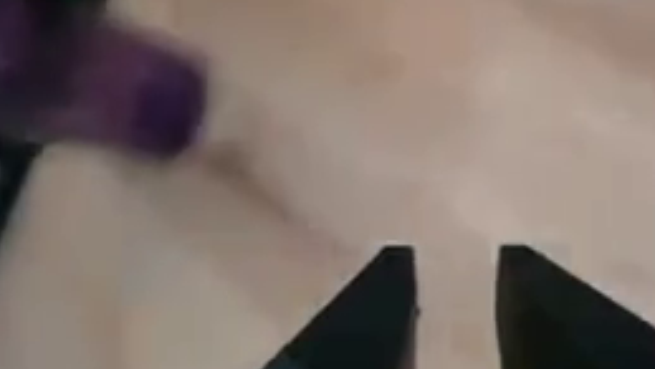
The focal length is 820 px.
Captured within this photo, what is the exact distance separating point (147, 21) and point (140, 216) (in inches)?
5.00

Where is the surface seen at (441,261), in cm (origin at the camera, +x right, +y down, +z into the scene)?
(4.2, 2.8, 30.0)

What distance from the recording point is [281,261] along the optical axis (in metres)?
0.362

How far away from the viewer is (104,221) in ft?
1.572

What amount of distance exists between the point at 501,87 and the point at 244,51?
0.166 m

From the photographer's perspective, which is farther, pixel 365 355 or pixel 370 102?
pixel 370 102

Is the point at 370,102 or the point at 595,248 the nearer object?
the point at 595,248

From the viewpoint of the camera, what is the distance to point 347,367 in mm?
71

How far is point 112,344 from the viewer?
444 millimetres

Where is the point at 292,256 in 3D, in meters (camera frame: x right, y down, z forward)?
(-0.015, 0.031, 0.358)

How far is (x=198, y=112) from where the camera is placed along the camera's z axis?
424 mm

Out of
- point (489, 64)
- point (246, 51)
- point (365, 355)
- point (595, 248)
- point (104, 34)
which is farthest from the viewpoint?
point (246, 51)

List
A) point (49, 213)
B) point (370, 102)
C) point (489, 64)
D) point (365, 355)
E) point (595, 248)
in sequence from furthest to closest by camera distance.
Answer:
1. point (49, 213)
2. point (370, 102)
3. point (489, 64)
4. point (595, 248)
5. point (365, 355)

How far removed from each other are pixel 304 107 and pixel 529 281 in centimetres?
29.1

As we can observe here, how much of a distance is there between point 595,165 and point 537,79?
0.135 ft

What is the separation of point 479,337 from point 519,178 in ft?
0.185

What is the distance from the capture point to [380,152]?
33.4cm

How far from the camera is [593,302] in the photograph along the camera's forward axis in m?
0.085

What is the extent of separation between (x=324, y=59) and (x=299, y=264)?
0.308 feet

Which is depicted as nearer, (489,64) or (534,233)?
(534,233)

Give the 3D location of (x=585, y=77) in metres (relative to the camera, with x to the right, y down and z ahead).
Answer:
(0.088, -0.037, 0.272)

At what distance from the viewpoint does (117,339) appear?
0.441 m

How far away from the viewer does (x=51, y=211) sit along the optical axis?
1.744 ft
